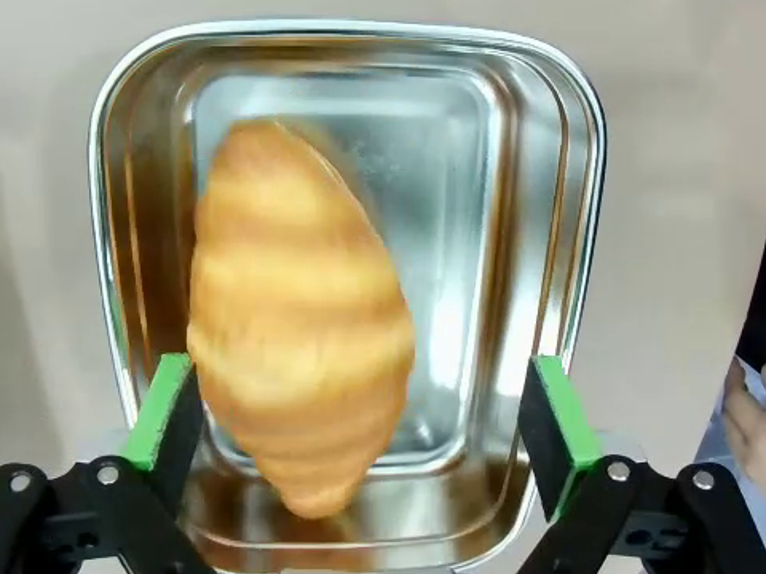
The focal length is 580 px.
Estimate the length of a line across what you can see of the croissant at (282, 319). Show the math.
Physical size ≈ 6.0 cm
Endpoints: (189, 319), (412, 319)
Size in pixels = 412 − 189 = 223 px
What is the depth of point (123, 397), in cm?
14.7
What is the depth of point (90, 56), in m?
0.17
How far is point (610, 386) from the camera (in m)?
0.23
